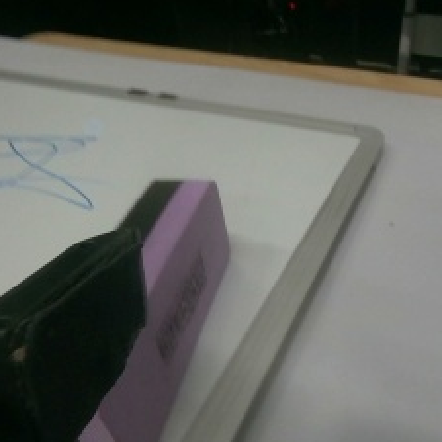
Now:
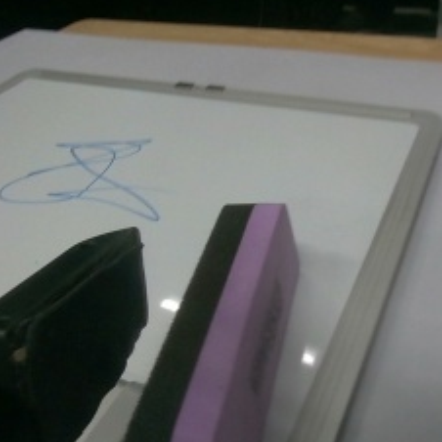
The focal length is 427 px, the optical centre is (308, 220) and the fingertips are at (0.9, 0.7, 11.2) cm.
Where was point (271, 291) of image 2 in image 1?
[192, 262]
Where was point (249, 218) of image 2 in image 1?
[175, 192]
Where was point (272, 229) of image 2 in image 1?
[198, 202]
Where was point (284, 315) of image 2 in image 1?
[208, 293]
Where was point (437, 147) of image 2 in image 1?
[375, 158]
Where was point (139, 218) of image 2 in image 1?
[73, 206]
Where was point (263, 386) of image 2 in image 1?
[175, 350]
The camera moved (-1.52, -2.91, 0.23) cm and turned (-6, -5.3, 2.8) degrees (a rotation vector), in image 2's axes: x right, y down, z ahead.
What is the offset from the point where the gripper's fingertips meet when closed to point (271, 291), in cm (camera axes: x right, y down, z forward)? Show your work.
Match in image 1: (192, 262)
Lens distortion: small
With the camera's turn undone = (192, 262) rotated by (6, 5.3, -2.8) degrees = (235, 221)
Disparity in y = 221 - 291 = -70 px
Pixels from centre = 221 - 220 = 1 px
Depth = (focal length · move down - pixels from centre · move ahead) / disparity = (427 · (-2.91) - 1 · 0.23) / (-70) = (-1242.57 - 0.23) / (-70) = -1242.8 / (-70) = 17.8 cm
Right of the camera = (x - centre x) · depth / focal length = (271 - 308) · 17.8 / 427 = -1.5 cm
Down from the camera = (y - centre y) · depth / focal length = (291 - 220) · 17.8 / 427 = 3.0 cm
Offset = (right, down, depth) - fingertips = (-1.5, 3.0, 17.8) - (0.9, 0.7, 11.2) = (-2.4, 2.3, 6.6) cm
Would the fingertips close on that exact spot? no
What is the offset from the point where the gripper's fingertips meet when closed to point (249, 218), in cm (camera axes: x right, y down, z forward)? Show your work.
Match in image 1: (175, 192)
Lens distortion: small
With the camera's turn undone = (175, 192) rotated by (6, 5.3, -2.8) degrees = (214, 153)
Disparity in y = 153 - 218 = -65 px
Pixels from centre = 153 - 220 = -67 px
Depth = (focal length · move down - pixels from centre · move ahead) / disparity = (427 · (-2.91) - (-67) · 0.23) / (-65) = (-1242.57 - (-15.41)) / (-65) = -1227.16 / (-65) = 18.9 cm
Right of the camera = (x - centre x) · depth / focal length = (249 - 308) · 18.9 / 427 = -2.6 cm
Down from the camera = (y - centre y) · depth / focal length = (218 - 220) · 18.9 / 427 = -0.1 cm
Offset = (right, down, depth) - fingertips = (-2.6, -0.1, 18.9) - (0.9, 0.7, 11.2) = (-3.5, -0.8, 7.7) cm
Would the fingertips close on that exact spot? no
